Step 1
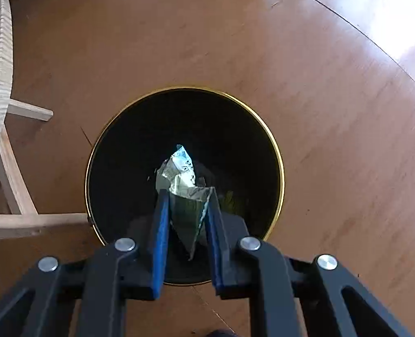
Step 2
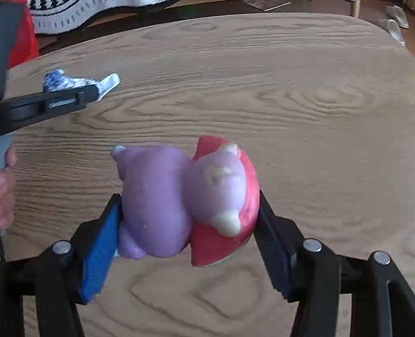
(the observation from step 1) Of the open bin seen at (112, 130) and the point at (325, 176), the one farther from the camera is the point at (325, 176).
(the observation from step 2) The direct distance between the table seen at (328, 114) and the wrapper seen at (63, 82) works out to 31.0cm.
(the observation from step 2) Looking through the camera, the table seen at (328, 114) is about 22.6cm away.
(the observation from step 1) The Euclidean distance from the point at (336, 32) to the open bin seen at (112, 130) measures 67.0cm.
